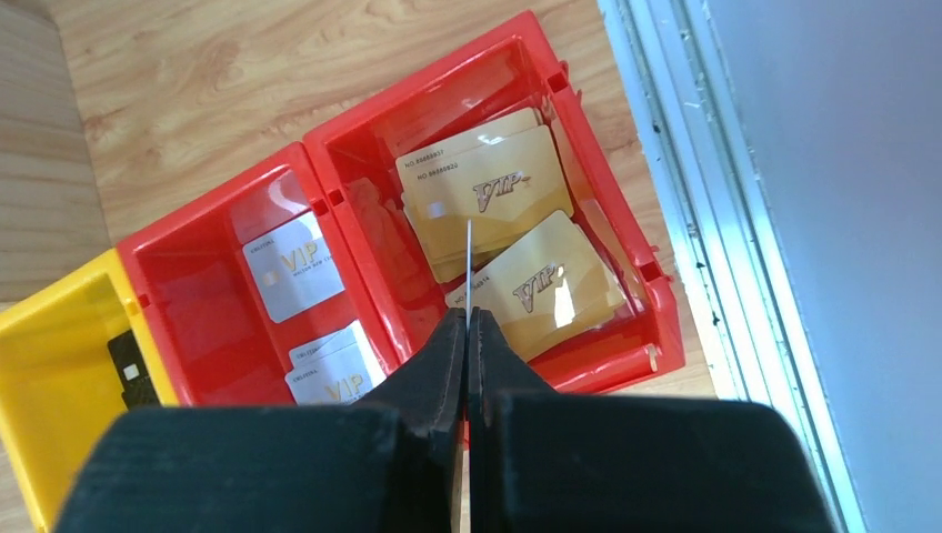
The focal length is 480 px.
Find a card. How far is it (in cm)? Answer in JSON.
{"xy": [495, 185], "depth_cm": 27.0}
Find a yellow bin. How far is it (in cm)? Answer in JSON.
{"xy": [60, 382], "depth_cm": 30.1}
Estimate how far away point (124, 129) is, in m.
0.34
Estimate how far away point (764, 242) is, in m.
0.27
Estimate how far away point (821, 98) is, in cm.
20.0
